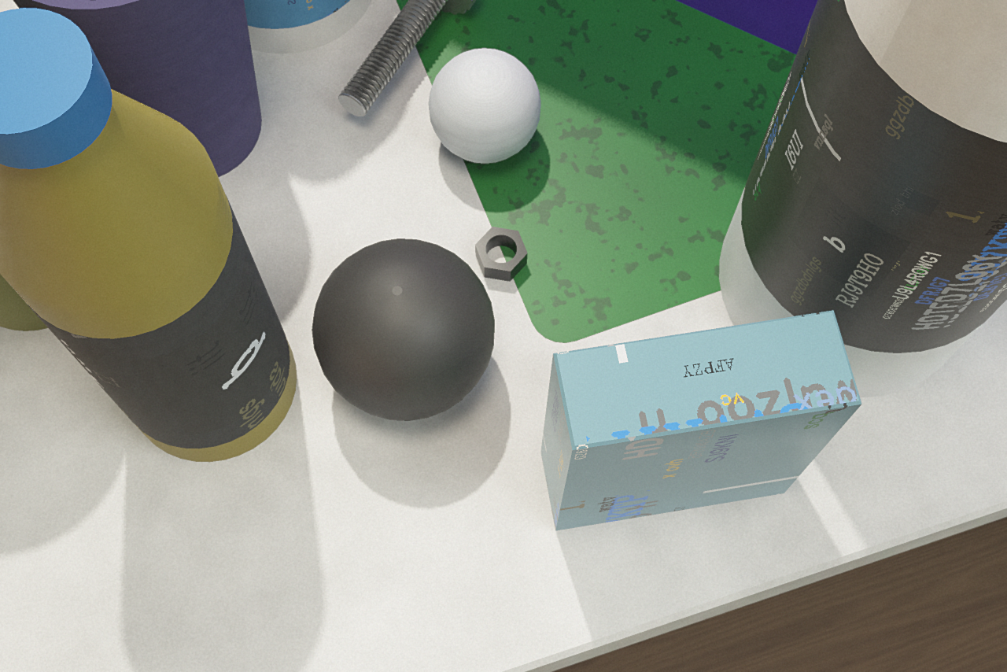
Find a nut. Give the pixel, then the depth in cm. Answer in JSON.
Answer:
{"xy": [501, 240], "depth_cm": 40.8}

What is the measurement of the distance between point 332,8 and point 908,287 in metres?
0.235

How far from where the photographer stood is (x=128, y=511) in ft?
1.228

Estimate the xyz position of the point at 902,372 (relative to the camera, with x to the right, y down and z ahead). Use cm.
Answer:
(12.8, 1.2, 37.1)

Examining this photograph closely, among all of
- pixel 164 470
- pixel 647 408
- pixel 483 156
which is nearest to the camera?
pixel 647 408

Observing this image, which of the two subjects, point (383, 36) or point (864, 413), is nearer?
point (864, 413)

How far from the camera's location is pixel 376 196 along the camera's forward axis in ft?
1.378

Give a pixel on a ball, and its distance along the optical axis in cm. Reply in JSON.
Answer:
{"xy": [403, 329], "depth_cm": 33.9}

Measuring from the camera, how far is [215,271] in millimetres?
288

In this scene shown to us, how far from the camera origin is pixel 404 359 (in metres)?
0.341

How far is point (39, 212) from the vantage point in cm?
24.9

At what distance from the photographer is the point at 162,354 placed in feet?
0.978

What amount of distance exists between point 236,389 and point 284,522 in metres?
0.056

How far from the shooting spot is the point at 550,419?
33.5 cm

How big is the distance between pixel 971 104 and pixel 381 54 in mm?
232

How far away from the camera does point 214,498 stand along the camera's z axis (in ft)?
1.234

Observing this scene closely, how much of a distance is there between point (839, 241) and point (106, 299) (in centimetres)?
18.8

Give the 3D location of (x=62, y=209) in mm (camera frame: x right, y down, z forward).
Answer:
(-94, -27, 248)

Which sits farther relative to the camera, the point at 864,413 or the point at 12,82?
the point at 864,413
